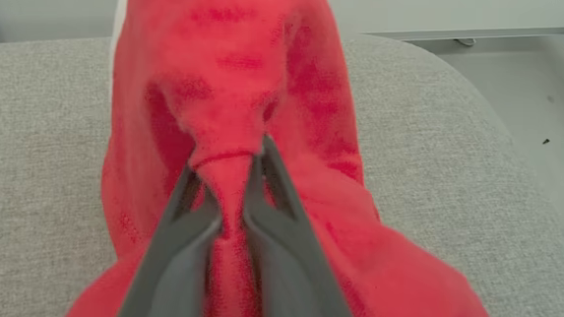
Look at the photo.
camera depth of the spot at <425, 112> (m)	0.316
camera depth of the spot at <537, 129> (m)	0.819
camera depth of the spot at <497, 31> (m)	0.775
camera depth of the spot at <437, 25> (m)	0.727
